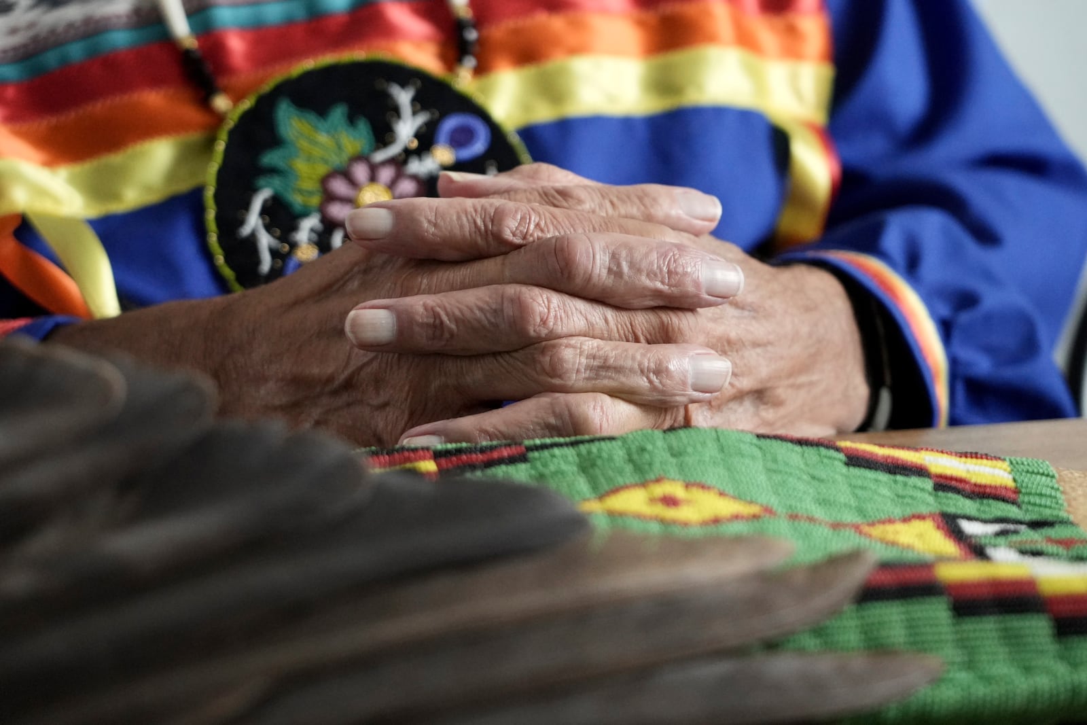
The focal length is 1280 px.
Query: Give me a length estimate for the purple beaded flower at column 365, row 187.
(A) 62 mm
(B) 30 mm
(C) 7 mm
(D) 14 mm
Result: (B)
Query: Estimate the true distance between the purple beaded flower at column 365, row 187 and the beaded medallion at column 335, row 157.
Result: 12 mm
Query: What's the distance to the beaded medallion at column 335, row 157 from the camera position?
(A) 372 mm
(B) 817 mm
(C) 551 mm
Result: (A)
